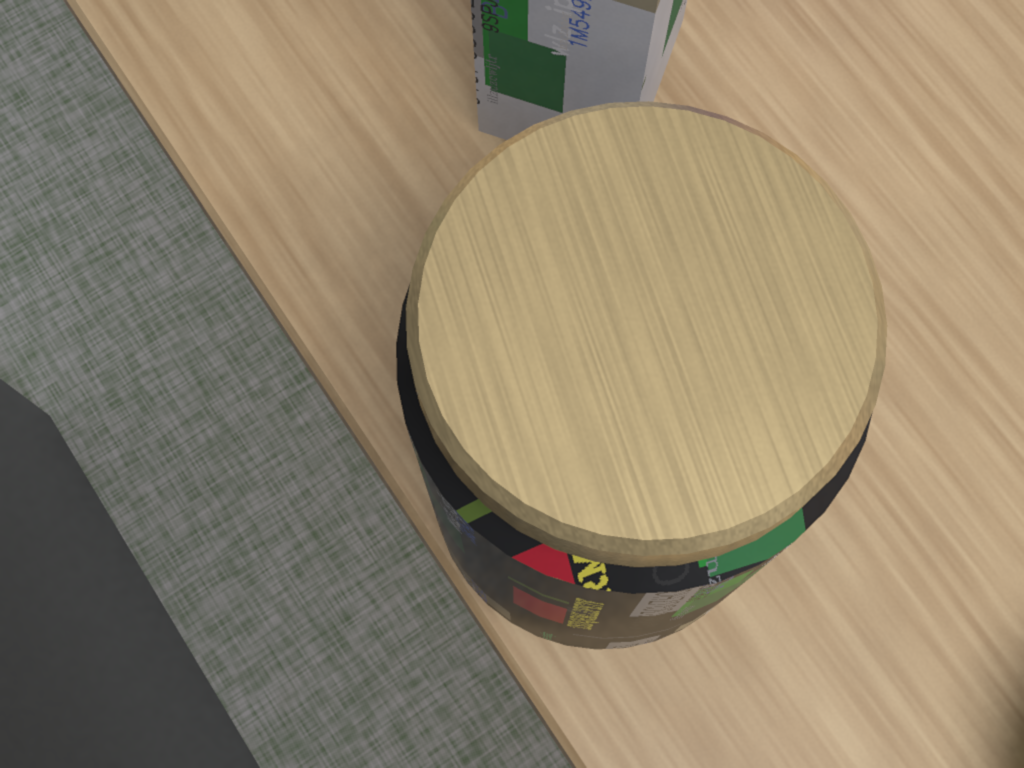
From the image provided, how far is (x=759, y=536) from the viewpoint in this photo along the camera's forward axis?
0.649 ft

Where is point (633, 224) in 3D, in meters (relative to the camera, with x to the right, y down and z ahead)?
(0.019, -0.025, 0.202)

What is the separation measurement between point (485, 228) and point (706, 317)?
37mm

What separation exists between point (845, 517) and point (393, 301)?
0.413 ft

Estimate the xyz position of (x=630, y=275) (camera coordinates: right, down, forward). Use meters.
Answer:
(0.018, -0.017, 0.200)

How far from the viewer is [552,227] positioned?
0.664ft

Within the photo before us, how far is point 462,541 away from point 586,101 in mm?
124

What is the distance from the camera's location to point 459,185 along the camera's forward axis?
8.11 inches

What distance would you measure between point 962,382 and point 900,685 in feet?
0.26

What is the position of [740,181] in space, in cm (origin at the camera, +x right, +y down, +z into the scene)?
(3.6, -3.2, 20.4)

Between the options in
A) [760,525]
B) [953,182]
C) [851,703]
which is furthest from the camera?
[953,182]

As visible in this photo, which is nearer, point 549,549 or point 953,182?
point 549,549

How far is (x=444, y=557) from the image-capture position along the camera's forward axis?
316 mm

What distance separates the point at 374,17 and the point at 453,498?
19.3 cm

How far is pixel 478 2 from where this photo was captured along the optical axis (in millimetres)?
288

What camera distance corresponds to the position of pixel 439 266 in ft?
0.66

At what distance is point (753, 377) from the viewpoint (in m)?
0.20

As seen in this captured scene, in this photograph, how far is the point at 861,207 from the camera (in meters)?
0.34

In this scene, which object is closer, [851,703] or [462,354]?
[462,354]

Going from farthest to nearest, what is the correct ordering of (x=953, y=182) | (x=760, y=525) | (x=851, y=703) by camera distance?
(x=953, y=182) → (x=851, y=703) → (x=760, y=525)

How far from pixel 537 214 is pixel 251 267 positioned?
0.15 m

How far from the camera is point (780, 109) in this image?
0.35 meters

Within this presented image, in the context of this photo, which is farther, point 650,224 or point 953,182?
point 953,182
